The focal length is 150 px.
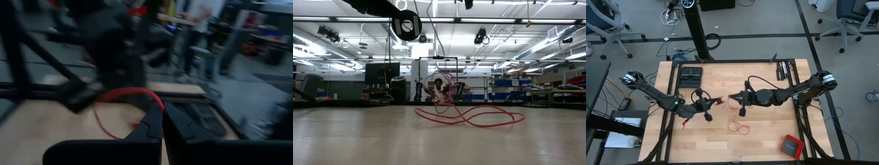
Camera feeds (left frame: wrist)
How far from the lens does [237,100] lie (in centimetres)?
245.8

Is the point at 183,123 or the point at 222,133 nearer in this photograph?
the point at 183,123

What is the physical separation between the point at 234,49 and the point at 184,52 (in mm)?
893

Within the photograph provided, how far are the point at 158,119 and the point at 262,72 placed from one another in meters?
5.06

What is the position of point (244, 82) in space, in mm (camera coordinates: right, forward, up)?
(2089, 3222, 17)

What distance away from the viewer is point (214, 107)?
0.64 metres

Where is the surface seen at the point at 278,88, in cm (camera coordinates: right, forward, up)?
(285.3, 321.8, -12.3)

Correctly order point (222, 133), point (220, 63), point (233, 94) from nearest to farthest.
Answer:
point (222, 133) → point (220, 63) → point (233, 94)

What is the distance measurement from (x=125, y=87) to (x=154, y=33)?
0.10 meters

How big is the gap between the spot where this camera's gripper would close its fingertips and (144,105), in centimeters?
9.0

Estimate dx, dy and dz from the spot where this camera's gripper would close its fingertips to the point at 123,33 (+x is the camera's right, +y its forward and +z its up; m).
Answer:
(-0.044, 0.098, 0.087)

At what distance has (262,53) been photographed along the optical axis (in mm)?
4677

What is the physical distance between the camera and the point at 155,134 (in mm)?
61

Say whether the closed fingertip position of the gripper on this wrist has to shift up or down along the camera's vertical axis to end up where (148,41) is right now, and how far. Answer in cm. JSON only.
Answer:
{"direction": "up", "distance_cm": 8.3}

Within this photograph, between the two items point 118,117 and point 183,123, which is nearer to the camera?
point 183,123

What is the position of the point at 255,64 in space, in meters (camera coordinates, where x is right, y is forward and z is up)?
(3.444, 4.715, 0.596)

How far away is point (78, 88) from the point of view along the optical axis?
206 millimetres

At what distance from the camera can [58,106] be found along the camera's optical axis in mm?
494

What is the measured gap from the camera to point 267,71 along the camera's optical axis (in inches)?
167.18

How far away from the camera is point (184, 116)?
80 millimetres

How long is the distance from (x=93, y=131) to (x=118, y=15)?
0.34 metres

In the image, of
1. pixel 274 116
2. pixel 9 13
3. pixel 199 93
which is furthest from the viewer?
pixel 274 116

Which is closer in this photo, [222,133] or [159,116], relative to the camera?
[159,116]

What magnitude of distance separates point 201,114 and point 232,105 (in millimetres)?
2059

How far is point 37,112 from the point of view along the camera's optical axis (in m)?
0.45

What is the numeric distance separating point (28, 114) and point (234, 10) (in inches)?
172.73

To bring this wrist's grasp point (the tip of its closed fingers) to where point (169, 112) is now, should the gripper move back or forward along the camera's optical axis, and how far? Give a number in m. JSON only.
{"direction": "back", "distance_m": 0.023}
